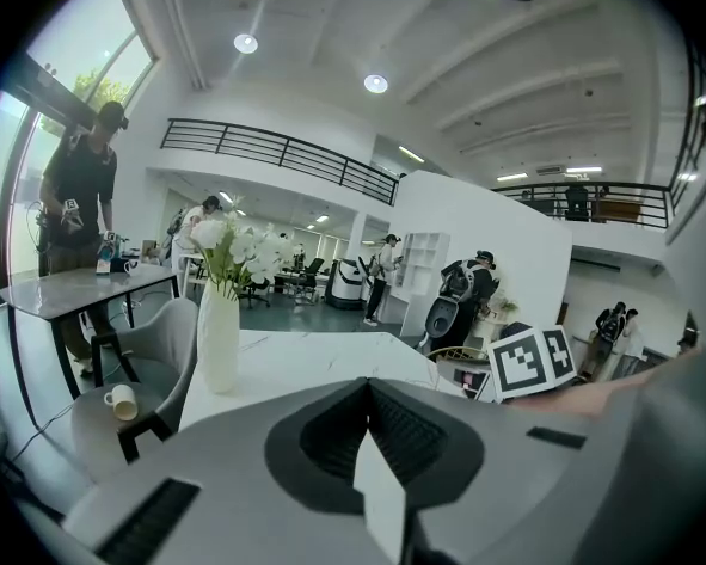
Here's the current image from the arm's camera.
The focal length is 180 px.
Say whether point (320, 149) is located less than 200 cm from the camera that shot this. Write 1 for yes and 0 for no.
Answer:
0
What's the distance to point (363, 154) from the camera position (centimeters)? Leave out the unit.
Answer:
416.9
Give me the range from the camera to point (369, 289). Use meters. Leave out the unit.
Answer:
3.939
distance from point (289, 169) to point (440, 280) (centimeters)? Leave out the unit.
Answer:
386.5
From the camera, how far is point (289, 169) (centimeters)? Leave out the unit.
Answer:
354.8
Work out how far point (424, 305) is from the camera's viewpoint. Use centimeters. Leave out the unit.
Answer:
287.6
